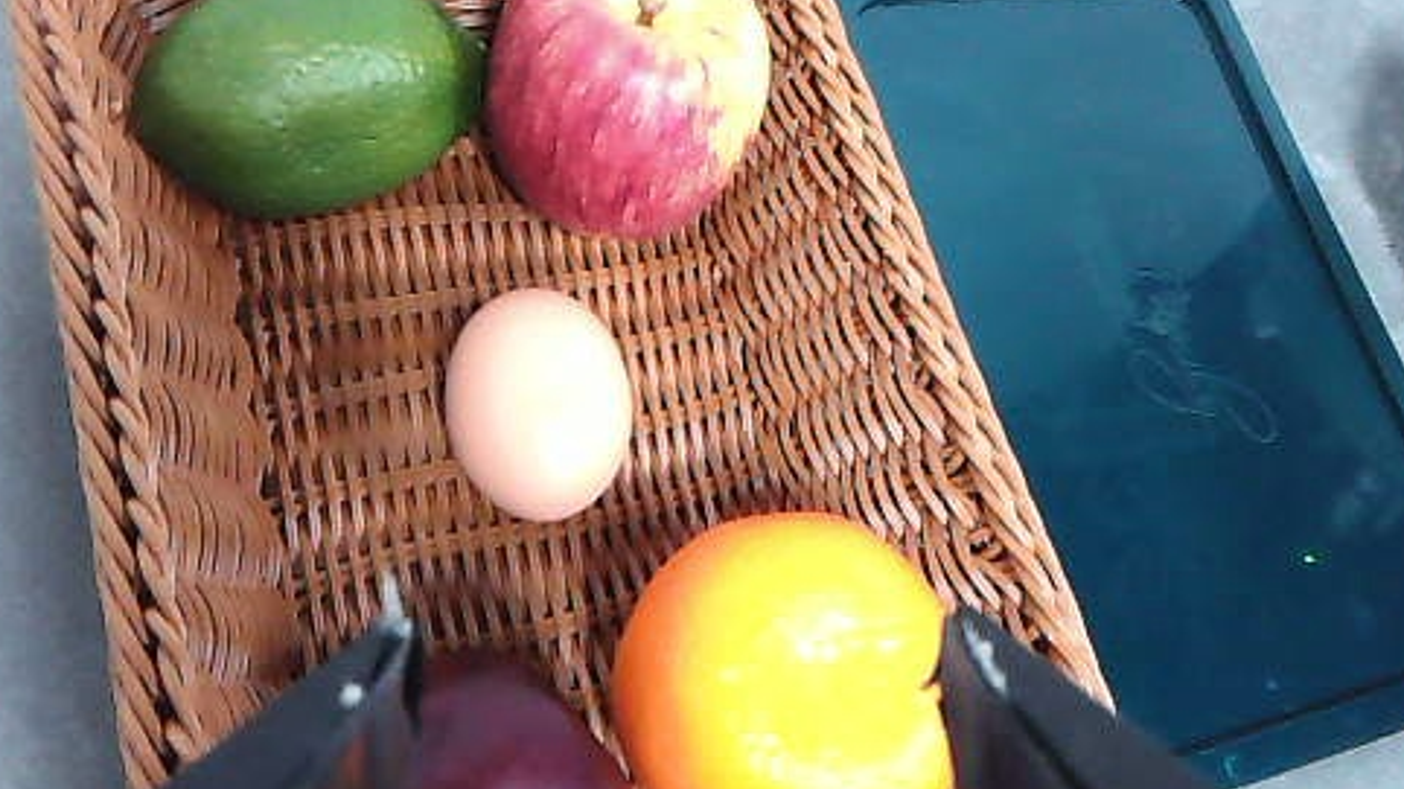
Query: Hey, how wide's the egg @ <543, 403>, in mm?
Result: about 44 mm
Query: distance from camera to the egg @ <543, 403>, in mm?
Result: about 304 mm
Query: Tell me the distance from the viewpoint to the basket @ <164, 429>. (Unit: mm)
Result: about 271 mm
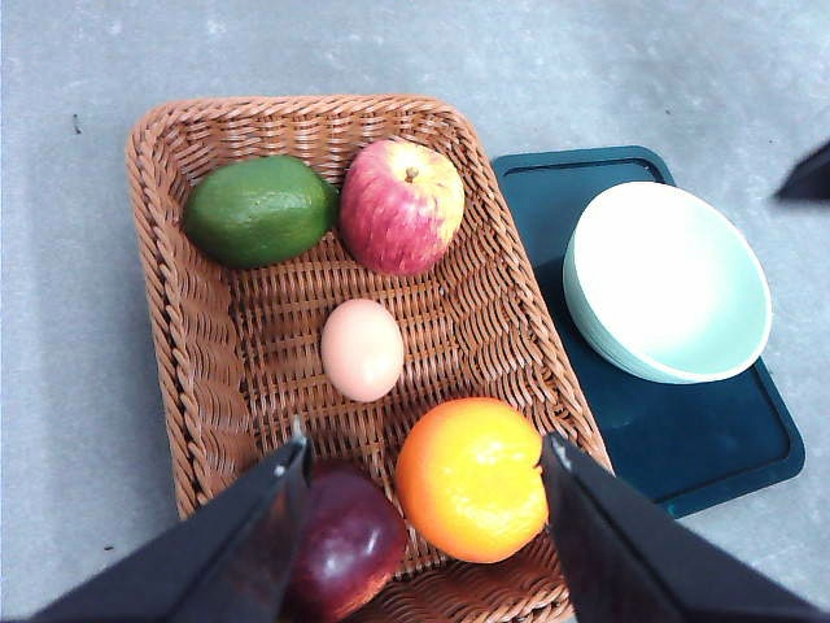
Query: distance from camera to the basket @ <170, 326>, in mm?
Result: about 269 mm
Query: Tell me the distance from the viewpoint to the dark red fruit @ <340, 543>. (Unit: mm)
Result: about 245 mm
